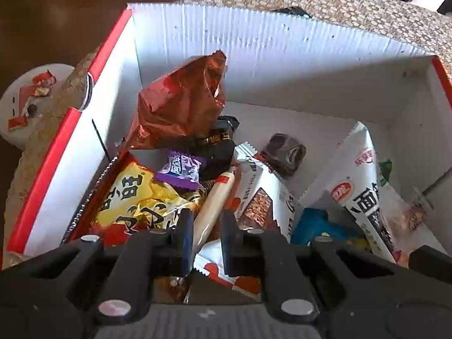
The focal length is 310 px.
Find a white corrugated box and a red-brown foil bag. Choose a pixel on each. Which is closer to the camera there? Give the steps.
White corrugated box: pixel (272, 43), depth ≈ 25.1 cm
Red-brown foil bag: pixel (181, 101), depth ≈ 22.0 cm
Depths: 22.0 < 25.1
Closer: red-brown foil bag
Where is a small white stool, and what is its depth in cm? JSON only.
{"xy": [6, 103], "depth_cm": 71.8}
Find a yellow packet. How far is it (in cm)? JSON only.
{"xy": [135, 202], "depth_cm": 18.5}
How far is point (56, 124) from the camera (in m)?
0.300
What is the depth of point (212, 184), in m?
0.221
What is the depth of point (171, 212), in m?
0.184
